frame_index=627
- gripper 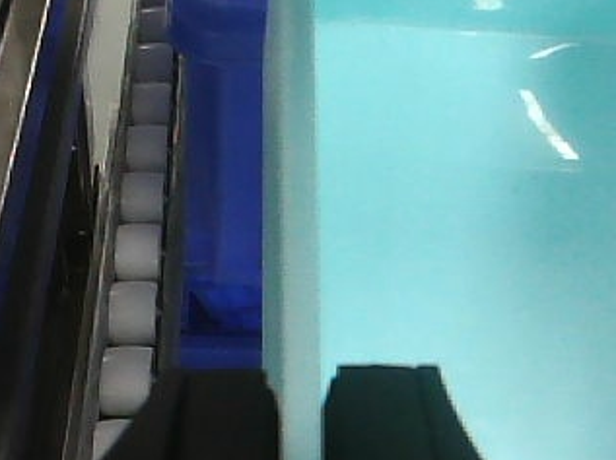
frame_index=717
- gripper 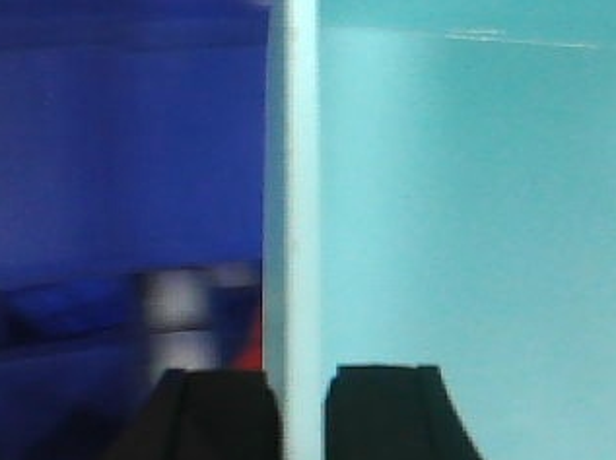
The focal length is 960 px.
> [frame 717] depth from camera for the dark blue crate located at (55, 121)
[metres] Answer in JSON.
{"answer_m": 0.371}
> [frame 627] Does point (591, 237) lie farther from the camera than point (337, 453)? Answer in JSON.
{"answer": true}
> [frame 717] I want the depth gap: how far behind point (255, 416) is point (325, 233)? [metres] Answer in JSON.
{"answer_m": 0.126}
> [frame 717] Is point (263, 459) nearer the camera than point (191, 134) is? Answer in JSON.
{"answer": true}
